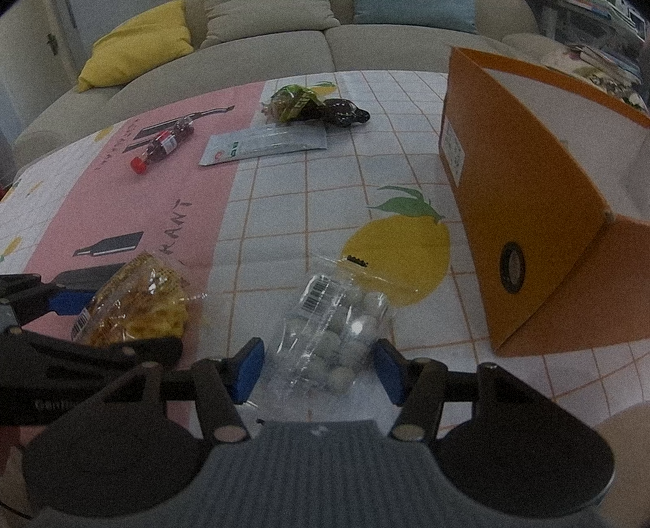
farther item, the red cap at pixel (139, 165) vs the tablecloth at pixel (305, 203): The red cap
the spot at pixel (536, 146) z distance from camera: 10.3 centimeters
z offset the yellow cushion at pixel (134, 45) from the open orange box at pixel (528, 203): 55.6 centimeters
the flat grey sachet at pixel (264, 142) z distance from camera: 30.3 centimeters
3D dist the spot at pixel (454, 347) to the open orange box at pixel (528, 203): 9.3 centimeters
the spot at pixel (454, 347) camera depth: 16.6 centimeters
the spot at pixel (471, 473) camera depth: 4.3 centimeters
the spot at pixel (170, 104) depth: 47.5 centimeters
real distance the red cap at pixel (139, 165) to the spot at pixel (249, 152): 14.3 centimeters
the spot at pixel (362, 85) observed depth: 40.9 centimeters
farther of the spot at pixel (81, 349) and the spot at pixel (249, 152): The spot at pixel (249, 152)
